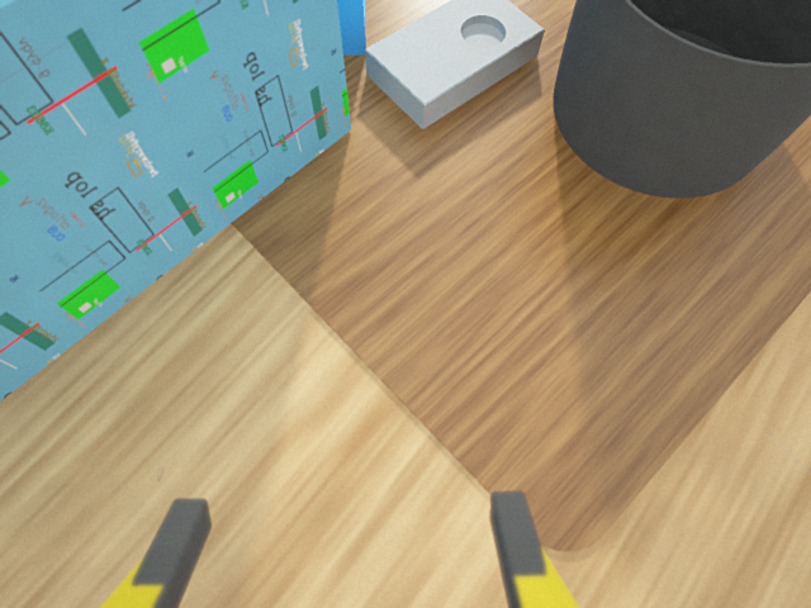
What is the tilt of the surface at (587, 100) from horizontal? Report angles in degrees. Around 87 degrees
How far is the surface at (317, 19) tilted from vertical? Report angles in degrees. Around 0 degrees
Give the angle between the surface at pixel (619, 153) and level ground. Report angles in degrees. Around 86 degrees
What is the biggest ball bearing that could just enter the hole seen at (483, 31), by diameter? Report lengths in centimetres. Around 2 centimetres
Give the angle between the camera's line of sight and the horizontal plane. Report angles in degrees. Around 66 degrees
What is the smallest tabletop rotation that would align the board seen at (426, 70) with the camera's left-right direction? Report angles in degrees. Around 39 degrees
